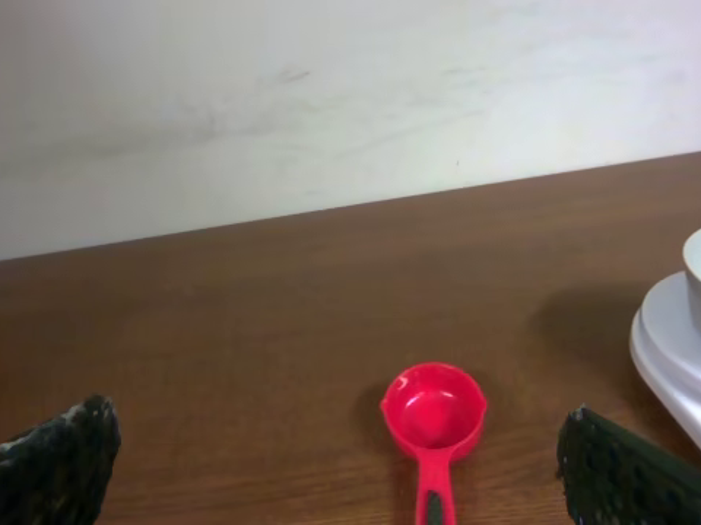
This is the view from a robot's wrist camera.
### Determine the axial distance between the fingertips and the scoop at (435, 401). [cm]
16.5 cm

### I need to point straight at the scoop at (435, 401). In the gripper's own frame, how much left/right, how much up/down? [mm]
Right by 58 mm, down by 143 mm

